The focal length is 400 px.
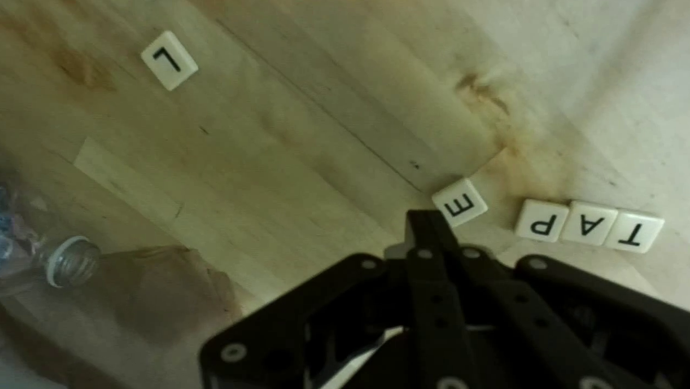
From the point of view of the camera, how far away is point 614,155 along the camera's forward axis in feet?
0.532

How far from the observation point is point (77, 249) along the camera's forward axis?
8.55 inches

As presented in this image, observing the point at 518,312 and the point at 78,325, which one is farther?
the point at 78,325

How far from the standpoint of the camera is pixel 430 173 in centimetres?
18.2

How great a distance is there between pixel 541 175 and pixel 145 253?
219 millimetres

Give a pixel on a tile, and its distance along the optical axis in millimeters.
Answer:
[589, 224], 174 millimeters

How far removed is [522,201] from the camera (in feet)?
0.589

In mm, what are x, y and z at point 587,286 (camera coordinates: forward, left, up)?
(108, -66, -25)

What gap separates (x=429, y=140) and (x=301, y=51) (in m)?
0.066

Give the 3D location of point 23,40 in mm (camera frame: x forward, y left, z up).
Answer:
(188, 149, 71)

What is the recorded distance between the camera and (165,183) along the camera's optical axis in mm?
214

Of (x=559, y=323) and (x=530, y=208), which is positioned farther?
(x=530, y=208)

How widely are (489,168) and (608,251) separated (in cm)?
7.0

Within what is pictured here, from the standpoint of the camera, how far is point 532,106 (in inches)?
6.26

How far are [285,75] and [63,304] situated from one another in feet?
0.768

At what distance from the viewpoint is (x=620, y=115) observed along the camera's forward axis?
0.506 ft

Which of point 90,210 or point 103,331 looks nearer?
point 90,210

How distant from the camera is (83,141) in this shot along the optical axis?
8.30 inches
